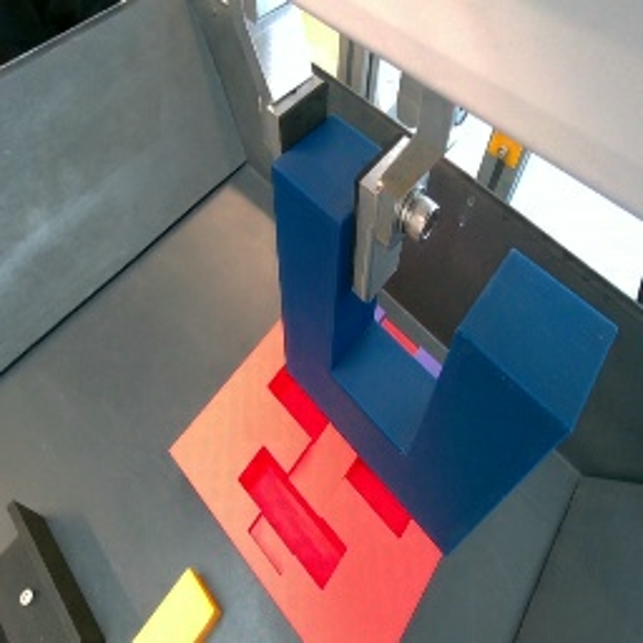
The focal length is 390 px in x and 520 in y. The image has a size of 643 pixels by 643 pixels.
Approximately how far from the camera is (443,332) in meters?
0.463

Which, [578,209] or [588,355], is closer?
[588,355]

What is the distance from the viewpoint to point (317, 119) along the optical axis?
0.469 ft

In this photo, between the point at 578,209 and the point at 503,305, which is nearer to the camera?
the point at 503,305

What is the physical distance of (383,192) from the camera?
0.374ft

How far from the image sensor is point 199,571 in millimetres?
373

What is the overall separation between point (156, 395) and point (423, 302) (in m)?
0.319

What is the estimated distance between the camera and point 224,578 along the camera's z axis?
0.371 metres

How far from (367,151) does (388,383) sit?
7.9 cm

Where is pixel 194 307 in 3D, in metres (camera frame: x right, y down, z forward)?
(-0.151, -0.013, 0.495)

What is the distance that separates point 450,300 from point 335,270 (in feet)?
1.058

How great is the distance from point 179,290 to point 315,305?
389mm

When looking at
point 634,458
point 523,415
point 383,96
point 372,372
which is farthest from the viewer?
point 383,96

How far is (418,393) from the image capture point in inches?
6.94

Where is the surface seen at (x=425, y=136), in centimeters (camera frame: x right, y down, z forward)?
(3.2, -4.0, 11.3)

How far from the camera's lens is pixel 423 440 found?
0.482 feet

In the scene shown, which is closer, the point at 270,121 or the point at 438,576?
the point at 270,121

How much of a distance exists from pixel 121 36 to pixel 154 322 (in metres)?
0.283

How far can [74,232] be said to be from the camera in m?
0.483

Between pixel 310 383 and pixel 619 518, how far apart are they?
1.117ft

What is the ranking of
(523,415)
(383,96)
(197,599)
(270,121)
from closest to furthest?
(523,415), (270,121), (197,599), (383,96)

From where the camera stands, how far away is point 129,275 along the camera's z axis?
1.688 feet

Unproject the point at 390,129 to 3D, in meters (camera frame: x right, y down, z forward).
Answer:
(0.077, -0.145, 0.393)
